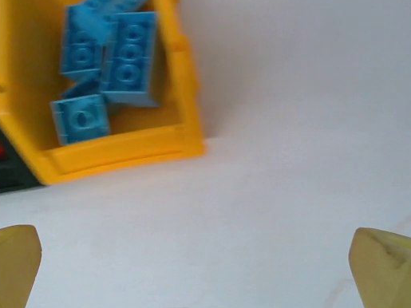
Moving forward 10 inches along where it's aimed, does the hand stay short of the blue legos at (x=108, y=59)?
No
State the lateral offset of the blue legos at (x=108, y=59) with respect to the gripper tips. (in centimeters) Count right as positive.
-6.1
